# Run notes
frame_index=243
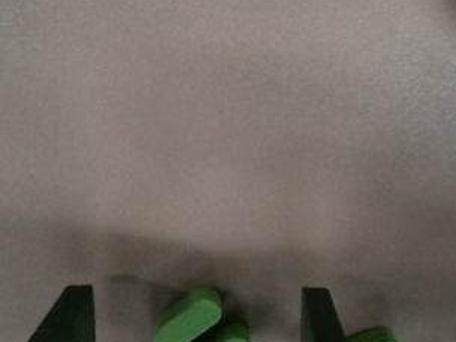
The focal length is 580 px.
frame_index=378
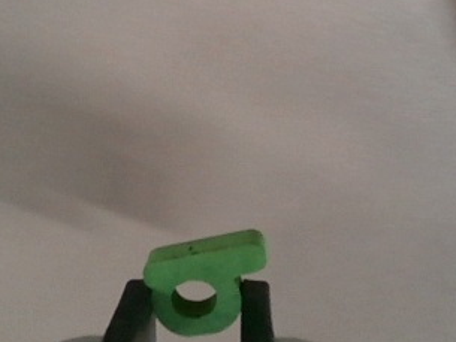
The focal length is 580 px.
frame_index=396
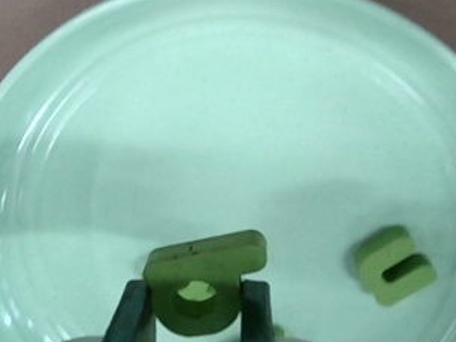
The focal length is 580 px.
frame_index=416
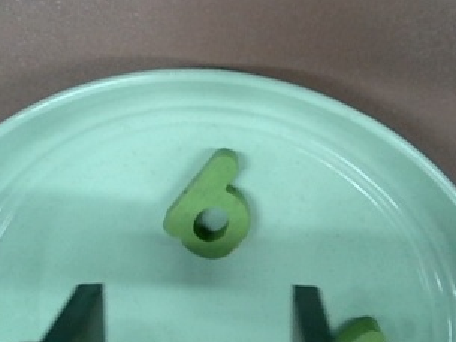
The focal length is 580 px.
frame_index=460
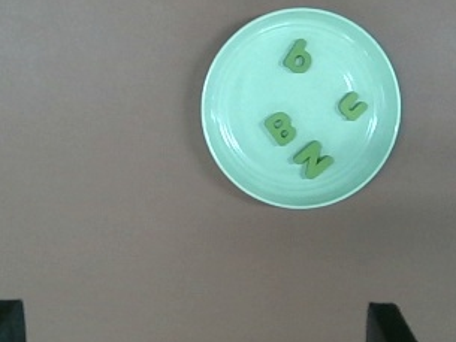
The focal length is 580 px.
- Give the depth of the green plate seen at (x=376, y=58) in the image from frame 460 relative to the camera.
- Maybe 22.6 in.
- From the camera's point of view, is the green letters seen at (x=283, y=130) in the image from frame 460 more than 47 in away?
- no
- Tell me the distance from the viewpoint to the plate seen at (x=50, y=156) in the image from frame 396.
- Depth: 8.3 in.
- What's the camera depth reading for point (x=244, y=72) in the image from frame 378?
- Roughly 7.7 in from the viewpoint.
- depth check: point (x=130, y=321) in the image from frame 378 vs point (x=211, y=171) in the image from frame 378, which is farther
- The more distant is point (x=211, y=171) in the image from frame 378.
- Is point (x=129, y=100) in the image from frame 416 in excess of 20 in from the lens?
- no
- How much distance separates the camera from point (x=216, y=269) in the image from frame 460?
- That's 24.3 in.
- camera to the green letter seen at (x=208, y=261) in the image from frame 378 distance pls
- Roughly 5.9 in.
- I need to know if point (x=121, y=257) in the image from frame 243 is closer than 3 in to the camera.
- no
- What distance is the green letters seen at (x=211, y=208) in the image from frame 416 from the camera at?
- Its depth is about 7.6 in.
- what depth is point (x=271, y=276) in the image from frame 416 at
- 7.9 in from the camera.
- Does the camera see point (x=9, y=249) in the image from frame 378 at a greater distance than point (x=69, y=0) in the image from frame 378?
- yes
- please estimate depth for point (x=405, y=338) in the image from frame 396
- About 9.0 in from the camera.
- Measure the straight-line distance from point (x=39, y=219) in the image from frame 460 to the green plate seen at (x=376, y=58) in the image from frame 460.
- Estimated: 14.9 in.
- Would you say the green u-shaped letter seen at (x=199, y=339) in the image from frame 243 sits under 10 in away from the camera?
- yes
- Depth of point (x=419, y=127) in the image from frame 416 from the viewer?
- Estimated at 7.3 in.
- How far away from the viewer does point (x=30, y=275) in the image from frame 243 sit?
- The camera is 6.6 in from point (x=30, y=275) in the image from frame 243.
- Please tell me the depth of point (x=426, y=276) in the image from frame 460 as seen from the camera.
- It's 24.9 in away.
